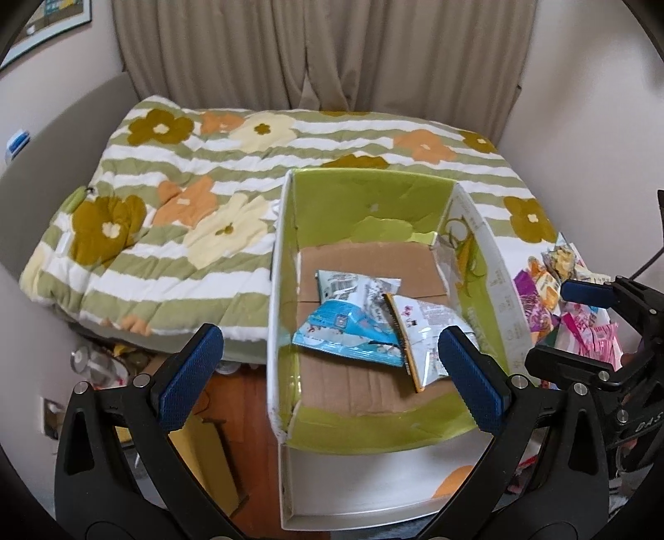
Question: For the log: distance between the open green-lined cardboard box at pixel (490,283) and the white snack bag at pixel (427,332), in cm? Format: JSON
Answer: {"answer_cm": 10.3}

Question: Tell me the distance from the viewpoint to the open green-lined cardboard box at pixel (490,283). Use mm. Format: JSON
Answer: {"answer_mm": 264}

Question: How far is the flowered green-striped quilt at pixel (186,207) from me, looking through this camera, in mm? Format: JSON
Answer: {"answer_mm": 667}

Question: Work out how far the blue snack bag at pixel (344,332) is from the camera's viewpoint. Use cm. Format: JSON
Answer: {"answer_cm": 25.3}

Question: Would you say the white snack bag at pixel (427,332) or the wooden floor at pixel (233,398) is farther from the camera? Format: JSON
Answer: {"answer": "wooden floor"}

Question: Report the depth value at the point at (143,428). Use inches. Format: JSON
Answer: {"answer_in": 1.7}

